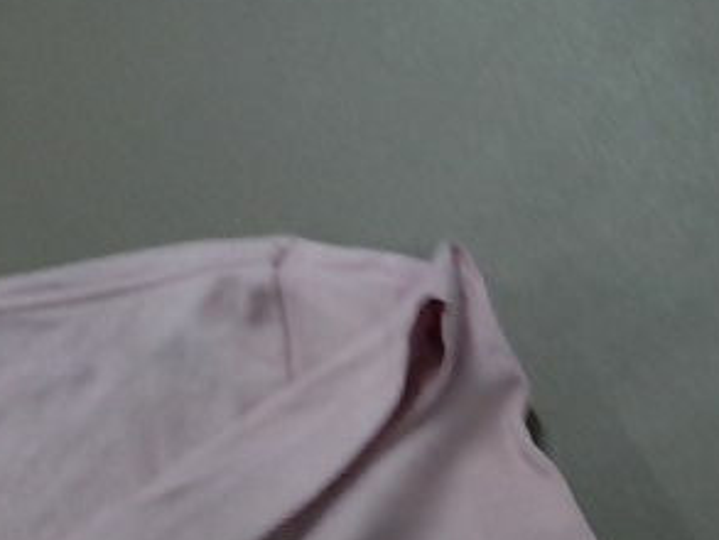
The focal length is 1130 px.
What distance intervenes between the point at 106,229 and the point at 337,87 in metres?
0.07

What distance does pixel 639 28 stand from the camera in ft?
0.93

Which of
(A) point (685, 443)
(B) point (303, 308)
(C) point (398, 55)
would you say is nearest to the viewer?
(A) point (685, 443)

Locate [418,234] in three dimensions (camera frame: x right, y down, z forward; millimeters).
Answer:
(15, -9, 282)

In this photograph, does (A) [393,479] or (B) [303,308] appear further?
(B) [303,308]

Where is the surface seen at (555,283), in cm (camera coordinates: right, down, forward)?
(4.7, 0.3, 26.6)

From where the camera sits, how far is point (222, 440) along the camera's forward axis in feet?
0.91

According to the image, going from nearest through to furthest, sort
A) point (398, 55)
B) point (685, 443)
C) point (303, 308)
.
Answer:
point (685, 443) < point (303, 308) < point (398, 55)

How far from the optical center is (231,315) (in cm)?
28.8

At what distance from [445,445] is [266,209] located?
8.2 cm

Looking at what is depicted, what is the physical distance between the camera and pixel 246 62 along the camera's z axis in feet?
1.04

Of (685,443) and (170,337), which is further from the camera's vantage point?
(170,337)

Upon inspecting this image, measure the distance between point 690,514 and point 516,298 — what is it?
0.213 feet

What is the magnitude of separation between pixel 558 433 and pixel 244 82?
0.433 feet

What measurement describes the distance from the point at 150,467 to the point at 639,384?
0.12m

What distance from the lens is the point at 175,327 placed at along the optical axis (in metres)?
0.29

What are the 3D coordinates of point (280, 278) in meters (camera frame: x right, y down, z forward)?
(-0.019, 0.002, 0.287)

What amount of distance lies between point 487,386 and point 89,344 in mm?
106

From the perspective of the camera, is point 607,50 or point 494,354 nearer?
point 494,354

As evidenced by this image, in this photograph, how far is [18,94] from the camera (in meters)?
0.34

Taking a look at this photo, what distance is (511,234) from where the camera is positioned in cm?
27.5

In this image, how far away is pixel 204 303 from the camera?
0.29 metres

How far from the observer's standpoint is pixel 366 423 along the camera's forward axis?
10.40 inches
